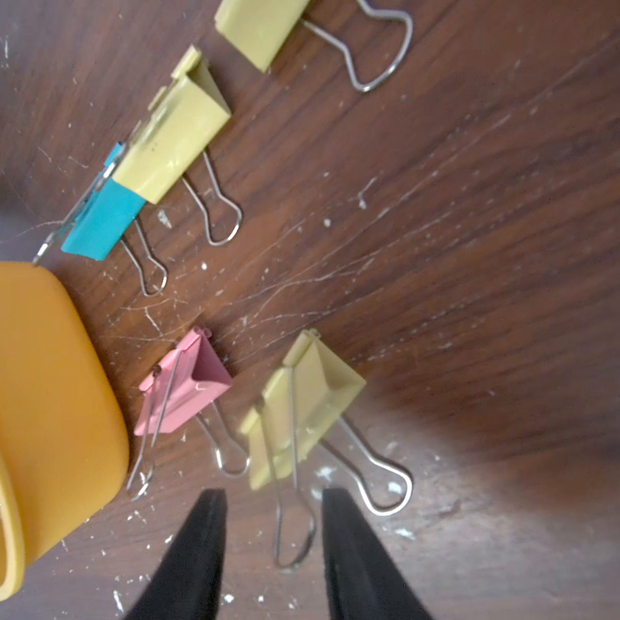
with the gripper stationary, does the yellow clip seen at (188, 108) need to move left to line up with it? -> No.
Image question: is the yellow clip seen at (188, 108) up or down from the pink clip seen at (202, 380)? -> up
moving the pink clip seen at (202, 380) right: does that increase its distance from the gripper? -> No.
